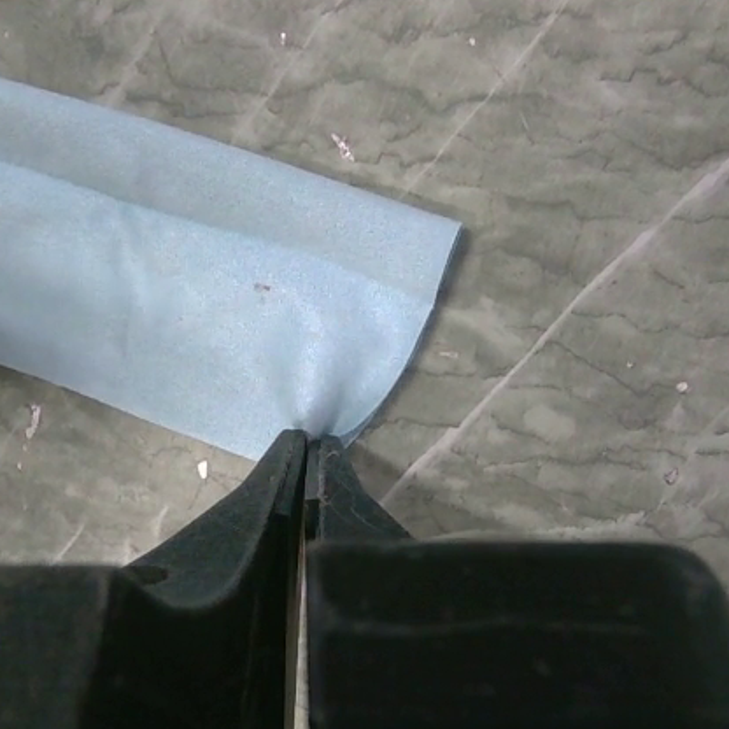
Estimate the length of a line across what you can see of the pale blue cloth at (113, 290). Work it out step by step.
Physical size ≈ 6.8 cm
Edges: (79, 392), (169, 126)
Size in the image = sqrt((169 - 79)^2 + (392 - 126)^2) = 281 px
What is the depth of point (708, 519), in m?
0.135
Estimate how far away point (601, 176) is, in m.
0.126
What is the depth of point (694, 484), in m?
0.134
